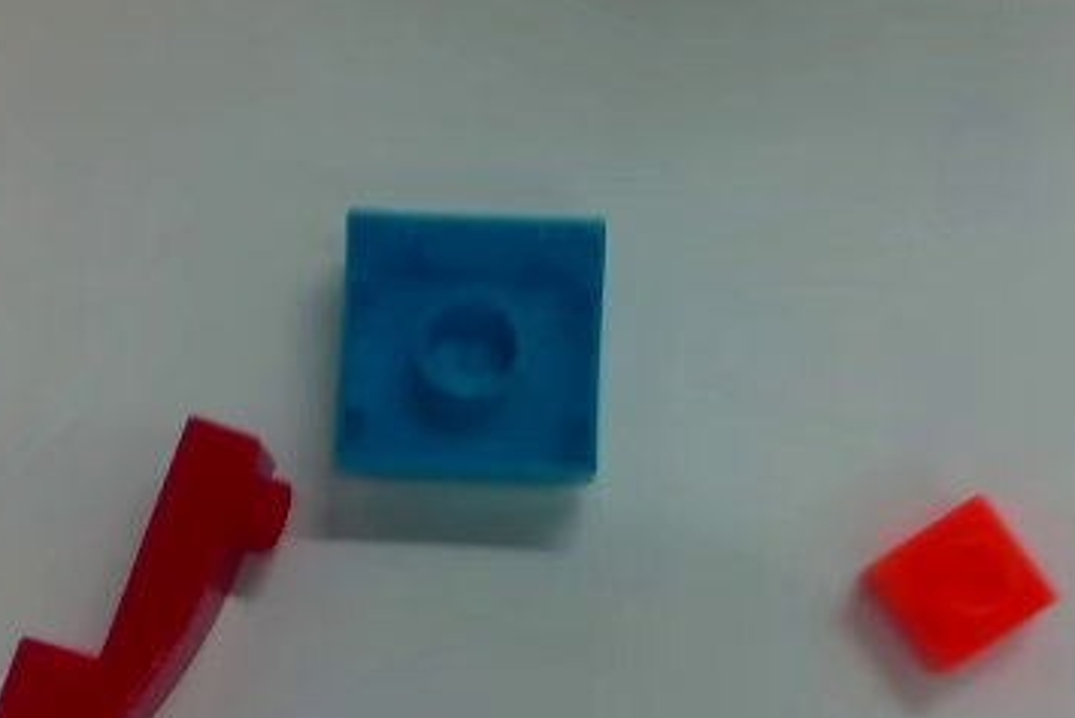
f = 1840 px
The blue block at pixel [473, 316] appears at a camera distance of 22.2 cm.
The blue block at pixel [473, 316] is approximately 3.1 cm in width.
